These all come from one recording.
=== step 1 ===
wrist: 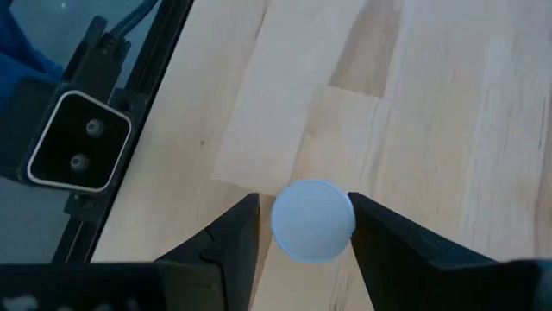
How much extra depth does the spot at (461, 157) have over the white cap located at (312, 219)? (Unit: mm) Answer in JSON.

{"answer_mm": 56}

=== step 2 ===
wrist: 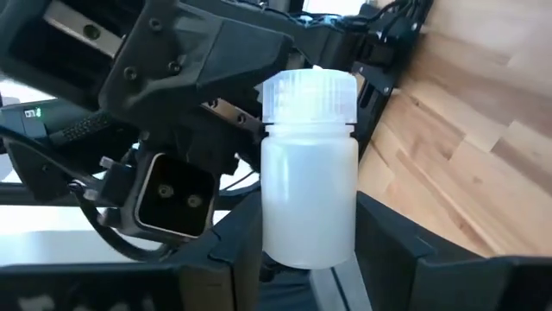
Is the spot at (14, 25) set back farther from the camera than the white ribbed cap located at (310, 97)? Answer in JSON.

{"answer": true}

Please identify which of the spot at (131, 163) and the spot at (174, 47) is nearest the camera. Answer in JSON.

{"answer": "spot at (174, 47)"}

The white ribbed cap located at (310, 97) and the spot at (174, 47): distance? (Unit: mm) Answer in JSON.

{"answer_mm": 67}

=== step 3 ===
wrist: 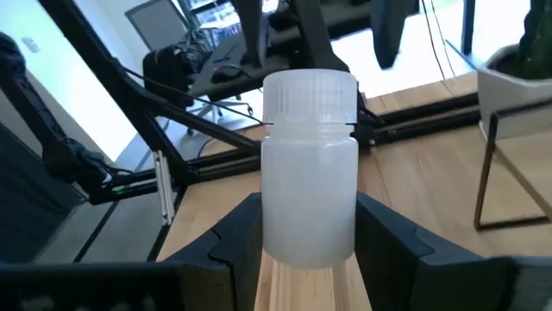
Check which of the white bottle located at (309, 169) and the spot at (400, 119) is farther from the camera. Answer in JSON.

{"answer": "spot at (400, 119)"}

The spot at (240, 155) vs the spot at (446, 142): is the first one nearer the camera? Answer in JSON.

{"answer": false}

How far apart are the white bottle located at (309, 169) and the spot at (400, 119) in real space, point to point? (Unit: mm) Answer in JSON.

{"answer_mm": 527}

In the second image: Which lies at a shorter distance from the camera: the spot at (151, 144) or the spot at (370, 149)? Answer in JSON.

{"answer": "spot at (151, 144)"}

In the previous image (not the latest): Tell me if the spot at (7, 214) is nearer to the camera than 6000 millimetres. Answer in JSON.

{"answer": true}

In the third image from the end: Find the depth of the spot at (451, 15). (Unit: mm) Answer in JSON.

{"answer_mm": 163}

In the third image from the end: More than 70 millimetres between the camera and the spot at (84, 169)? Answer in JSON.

{"answer": true}

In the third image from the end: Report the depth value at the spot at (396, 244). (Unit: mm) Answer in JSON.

{"answer_mm": 70}

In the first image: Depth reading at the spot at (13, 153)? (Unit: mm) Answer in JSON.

{"answer_mm": 110}

